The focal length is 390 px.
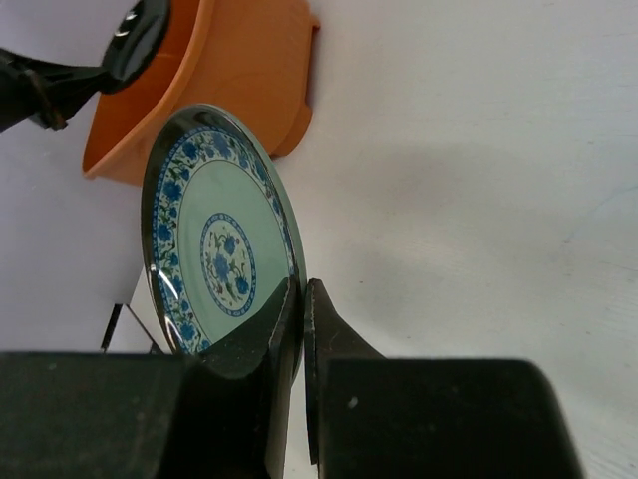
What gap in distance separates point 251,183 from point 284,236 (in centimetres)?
3.2

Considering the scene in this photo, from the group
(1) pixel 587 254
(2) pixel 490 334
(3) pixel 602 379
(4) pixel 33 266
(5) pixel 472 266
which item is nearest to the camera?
(3) pixel 602 379

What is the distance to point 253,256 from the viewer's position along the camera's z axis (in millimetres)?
181

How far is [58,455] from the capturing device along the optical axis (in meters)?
0.029

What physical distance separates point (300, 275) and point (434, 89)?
0.946ft

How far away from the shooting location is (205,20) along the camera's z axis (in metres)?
0.362

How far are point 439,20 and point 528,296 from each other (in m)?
0.280

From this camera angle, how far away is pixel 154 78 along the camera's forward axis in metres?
0.697

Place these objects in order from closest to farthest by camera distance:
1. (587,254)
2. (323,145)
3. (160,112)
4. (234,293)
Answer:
(234,293) → (587,254) → (160,112) → (323,145)

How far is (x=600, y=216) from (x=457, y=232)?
94 mm

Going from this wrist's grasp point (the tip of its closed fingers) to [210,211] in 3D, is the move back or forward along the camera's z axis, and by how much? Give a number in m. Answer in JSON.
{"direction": "forward", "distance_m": 0.050}

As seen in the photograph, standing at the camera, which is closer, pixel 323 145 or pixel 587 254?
pixel 587 254

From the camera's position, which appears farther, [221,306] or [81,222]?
[81,222]

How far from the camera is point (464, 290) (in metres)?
0.289

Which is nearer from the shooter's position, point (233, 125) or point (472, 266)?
point (233, 125)

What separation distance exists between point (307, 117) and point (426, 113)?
6.78 inches

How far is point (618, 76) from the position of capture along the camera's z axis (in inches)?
9.86

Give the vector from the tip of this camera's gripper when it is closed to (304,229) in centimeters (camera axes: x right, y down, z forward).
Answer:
(-1.0, -3.5, 29.2)

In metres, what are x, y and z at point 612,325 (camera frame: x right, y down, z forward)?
(0.167, 0.046, 0.220)

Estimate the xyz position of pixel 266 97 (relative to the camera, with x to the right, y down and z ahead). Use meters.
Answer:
(-0.059, -0.165, 0.434)

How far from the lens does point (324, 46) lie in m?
0.508

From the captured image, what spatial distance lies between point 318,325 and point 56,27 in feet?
2.599

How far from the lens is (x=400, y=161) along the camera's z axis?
365mm

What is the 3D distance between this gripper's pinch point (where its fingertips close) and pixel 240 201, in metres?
0.057

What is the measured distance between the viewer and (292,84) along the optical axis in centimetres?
45.9

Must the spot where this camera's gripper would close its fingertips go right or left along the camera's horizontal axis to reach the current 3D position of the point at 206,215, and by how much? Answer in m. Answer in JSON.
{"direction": "left", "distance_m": 0.052}

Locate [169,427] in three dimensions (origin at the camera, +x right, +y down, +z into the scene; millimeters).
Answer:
(-12, 14, 31)
